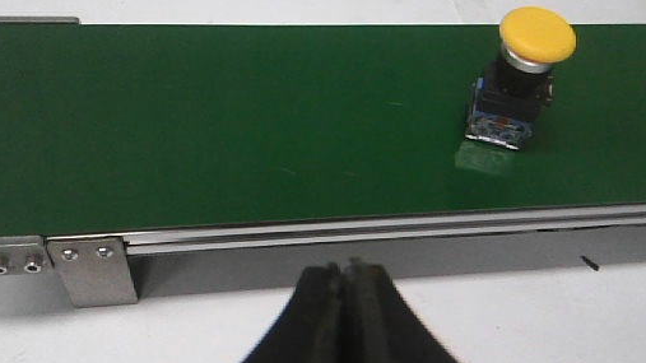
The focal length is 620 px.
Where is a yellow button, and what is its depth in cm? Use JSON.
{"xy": [535, 33], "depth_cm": 30.4}
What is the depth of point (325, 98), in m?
0.369
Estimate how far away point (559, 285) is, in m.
0.390
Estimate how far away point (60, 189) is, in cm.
30.8
